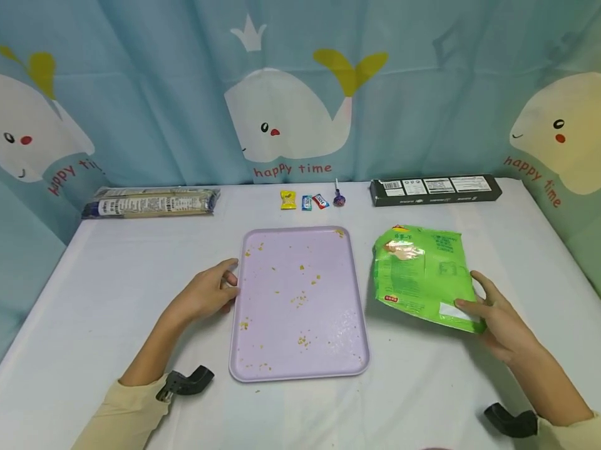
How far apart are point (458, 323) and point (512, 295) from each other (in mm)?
144

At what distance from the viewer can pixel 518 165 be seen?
0.688 meters

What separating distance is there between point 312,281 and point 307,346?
4.88 inches

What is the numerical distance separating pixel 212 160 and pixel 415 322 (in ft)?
1.763

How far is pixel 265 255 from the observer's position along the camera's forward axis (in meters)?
0.589

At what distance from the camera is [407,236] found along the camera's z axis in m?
0.551

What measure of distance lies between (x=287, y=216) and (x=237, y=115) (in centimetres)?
24.5

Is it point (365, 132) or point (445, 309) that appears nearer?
point (445, 309)

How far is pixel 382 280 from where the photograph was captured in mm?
480

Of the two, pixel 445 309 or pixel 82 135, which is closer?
pixel 445 309

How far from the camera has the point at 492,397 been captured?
416 millimetres

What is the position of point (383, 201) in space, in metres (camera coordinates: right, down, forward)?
(0.182, -0.057, 0.642)

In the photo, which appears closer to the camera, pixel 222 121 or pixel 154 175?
pixel 222 121

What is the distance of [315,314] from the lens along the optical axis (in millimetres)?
509

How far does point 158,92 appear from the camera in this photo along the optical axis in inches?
20.64

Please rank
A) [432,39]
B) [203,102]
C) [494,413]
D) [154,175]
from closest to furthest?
[494,413] → [432,39] → [203,102] → [154,175]

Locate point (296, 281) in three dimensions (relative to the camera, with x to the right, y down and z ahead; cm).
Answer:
(-0.7, 11.7, 55.0)

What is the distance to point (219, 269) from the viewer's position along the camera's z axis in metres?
0.505

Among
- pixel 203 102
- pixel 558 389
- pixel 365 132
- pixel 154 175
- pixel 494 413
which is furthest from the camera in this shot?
pixel 154 175

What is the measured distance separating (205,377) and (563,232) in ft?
2.385

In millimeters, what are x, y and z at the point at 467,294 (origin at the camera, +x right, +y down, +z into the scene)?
(272, 125, 467)

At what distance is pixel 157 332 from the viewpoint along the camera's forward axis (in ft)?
1.317

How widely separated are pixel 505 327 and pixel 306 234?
14.88 inches
